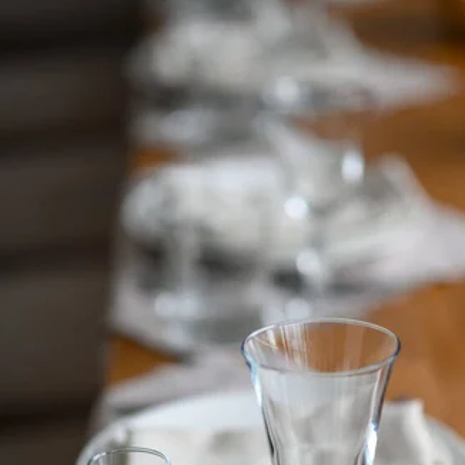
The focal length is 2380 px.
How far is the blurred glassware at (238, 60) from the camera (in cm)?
287.4
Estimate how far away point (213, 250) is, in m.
1.91
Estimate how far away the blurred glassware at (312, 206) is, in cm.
185.4
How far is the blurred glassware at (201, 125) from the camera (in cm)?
253.5
